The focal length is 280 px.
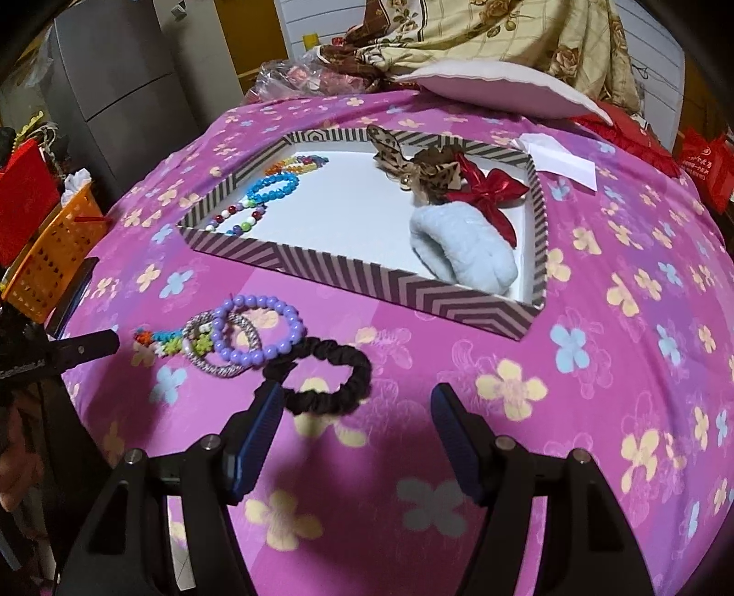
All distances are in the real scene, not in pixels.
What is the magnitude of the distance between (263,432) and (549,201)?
331 mm

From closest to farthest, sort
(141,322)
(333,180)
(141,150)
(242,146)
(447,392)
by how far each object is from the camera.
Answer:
(447,392), (141,322), (333,180), (242,146), (141,150)

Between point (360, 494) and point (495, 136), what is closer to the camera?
point (360, 494)

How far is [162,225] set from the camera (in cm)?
33.0

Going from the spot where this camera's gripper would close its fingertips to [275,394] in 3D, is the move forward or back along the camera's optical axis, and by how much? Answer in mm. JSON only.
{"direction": "back", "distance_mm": 27}

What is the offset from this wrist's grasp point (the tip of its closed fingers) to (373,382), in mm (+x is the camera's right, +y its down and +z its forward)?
(10, 4, 35)

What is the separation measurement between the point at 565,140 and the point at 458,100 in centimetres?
23.9

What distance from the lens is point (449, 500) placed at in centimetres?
11.8

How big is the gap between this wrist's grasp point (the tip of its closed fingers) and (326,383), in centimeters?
4.2

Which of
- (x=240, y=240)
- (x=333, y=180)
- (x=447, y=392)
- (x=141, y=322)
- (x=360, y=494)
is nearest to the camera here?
(x=447, y=392)

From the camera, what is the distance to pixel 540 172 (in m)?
0.267

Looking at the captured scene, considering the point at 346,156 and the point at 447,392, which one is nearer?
the point at 447,392

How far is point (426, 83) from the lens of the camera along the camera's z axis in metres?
0.378

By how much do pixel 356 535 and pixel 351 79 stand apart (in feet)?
3.346

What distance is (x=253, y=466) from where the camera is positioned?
0.074 metres

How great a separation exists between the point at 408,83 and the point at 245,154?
63.6 centimetres

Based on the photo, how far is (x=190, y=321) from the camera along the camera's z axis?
0.188 metres

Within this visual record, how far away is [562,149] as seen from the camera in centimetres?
28.3

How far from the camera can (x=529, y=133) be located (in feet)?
1.139

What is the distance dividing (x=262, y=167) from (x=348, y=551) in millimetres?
406

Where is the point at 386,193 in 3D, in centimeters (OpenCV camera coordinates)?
(3.3, -12.3, 26.8)

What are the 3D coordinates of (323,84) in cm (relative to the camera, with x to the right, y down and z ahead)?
(-10.1, -75.9, 69.5)

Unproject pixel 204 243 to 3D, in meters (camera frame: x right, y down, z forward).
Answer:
(-0.148, -0.069, 0.245)

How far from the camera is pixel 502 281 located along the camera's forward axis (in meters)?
0.154

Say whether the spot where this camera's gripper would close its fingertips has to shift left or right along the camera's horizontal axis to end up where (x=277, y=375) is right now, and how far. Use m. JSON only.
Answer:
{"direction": "left", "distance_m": 0.049}

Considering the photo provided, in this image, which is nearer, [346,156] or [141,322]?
[141,322]
